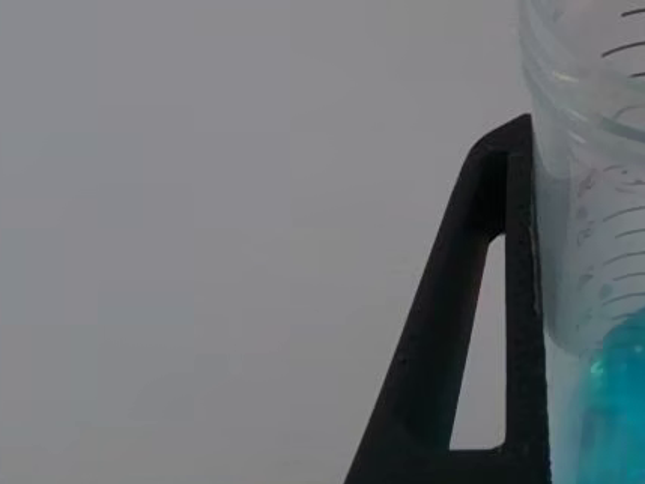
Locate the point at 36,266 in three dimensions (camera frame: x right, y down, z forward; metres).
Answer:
(-0.079, 0.007, 0.311)

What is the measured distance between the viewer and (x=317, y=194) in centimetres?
31.9

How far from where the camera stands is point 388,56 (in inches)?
11.64

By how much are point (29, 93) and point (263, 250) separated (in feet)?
0.277

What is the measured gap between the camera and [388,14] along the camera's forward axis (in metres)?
0.288

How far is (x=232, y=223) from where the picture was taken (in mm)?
317

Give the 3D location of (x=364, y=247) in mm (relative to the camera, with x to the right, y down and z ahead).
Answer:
(16, 2, 335)

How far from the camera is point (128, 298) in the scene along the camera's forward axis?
324 millimetres

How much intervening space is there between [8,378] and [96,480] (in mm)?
55

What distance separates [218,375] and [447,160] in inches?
4.20

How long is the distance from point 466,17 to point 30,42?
0.391 ft

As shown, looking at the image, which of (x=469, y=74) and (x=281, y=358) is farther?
(x=281, y=358)

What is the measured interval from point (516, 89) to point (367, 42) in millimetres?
55

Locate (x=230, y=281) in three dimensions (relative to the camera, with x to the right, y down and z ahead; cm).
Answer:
(-2.7, 1.2, 33.0)

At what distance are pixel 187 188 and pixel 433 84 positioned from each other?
0.080 m

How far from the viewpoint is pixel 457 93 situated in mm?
310

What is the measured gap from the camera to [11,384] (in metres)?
0.332

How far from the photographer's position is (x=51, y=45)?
27.4cm

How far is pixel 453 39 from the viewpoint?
29.7 cm
